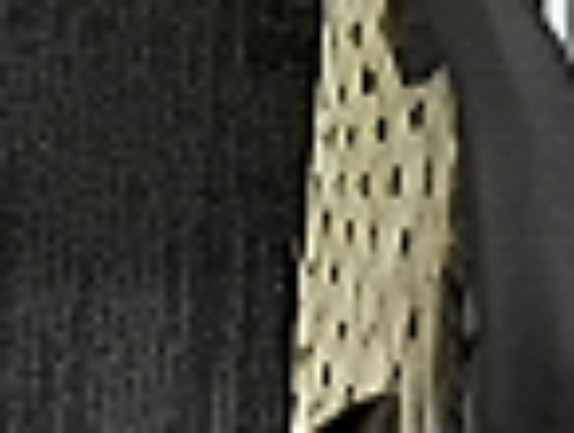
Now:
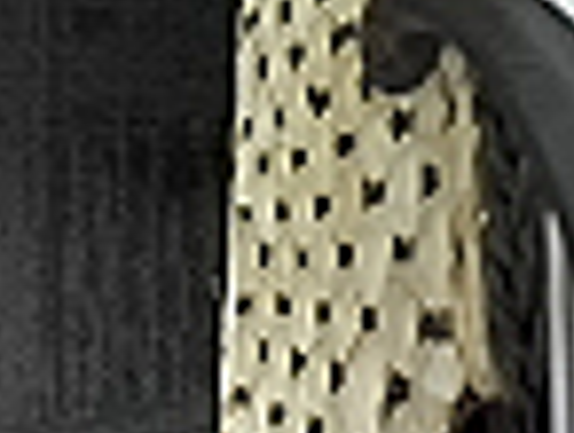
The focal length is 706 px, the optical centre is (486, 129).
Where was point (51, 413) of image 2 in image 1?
out of view
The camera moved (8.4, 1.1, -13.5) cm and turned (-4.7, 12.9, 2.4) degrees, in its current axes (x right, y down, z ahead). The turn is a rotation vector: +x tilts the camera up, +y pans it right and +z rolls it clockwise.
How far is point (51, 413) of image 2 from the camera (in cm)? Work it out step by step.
Same point in image 1: out of view, so can't triangulate
Estimated depth ≈ 37.1 cm
